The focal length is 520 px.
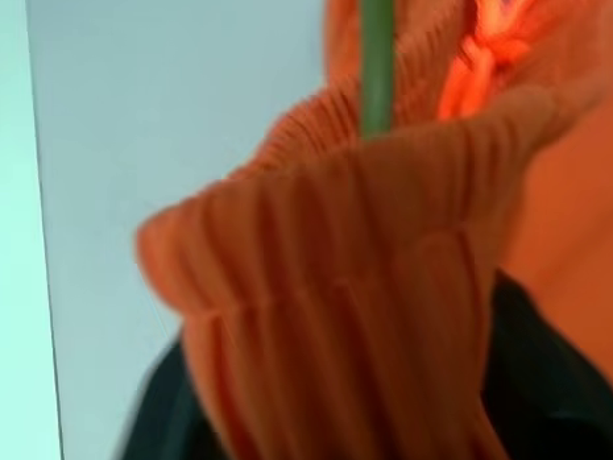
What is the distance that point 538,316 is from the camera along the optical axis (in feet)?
0.224

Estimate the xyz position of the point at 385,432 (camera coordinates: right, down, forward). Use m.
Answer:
(0.009, 0.023, 0.059)

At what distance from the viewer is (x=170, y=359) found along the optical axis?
0.069 meters

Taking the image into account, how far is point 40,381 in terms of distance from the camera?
11.35 inches

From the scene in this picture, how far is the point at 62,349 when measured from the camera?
0.962ft

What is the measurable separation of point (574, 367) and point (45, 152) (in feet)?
1.309

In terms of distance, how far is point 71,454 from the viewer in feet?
0.852

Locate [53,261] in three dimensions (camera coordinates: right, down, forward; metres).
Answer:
(-0.161, 0.020, 0.329)

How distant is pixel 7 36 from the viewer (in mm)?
489

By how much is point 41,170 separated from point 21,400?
6.62 inches

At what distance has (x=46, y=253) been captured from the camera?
33.4cm

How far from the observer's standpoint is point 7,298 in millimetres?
329

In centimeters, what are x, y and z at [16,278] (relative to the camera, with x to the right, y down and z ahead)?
(-18.9, 3.2, 33.5)

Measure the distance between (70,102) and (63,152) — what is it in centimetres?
5.0

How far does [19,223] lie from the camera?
0.358m
